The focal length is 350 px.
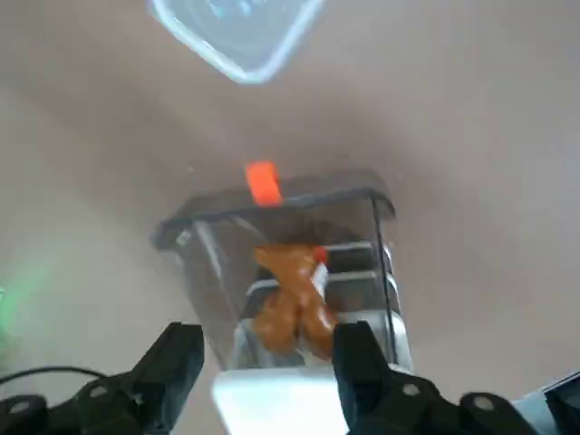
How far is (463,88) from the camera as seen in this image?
26.7 centimetres

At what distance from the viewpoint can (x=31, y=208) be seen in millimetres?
377

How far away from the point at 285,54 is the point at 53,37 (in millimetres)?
197

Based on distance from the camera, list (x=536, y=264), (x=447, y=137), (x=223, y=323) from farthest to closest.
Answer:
(x=223, y=323) > (x=536, y=264) > (x=447, y=137)

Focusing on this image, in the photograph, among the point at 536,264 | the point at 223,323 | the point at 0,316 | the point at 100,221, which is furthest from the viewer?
the point at 0,316

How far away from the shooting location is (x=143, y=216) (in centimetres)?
36.2

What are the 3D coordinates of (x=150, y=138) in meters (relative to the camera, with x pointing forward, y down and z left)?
(0.321, -0.076, 0.130)

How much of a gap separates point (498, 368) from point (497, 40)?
340 mm

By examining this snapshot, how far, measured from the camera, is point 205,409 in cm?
50.4

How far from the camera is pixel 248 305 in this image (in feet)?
0.987

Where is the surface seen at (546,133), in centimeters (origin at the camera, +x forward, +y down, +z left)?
(27.4, -6.9, -20.0)

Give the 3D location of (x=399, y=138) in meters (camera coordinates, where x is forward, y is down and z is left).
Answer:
(0.291, -0.069, -0.088)

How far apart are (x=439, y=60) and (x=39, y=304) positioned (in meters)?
0.526

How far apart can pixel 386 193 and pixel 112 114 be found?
10.12 inches

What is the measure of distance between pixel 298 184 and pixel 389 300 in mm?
128

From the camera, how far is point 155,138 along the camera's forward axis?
0.320 meters

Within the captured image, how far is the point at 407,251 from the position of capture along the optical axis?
33.9cm

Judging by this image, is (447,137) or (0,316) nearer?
(447,137)

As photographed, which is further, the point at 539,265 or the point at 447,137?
the point at 539,265

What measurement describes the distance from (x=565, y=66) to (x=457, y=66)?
0.246 ft

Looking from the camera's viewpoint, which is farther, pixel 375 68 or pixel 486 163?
pixel 486 163

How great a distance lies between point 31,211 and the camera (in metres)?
0.378

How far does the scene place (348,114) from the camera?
28.8 cm
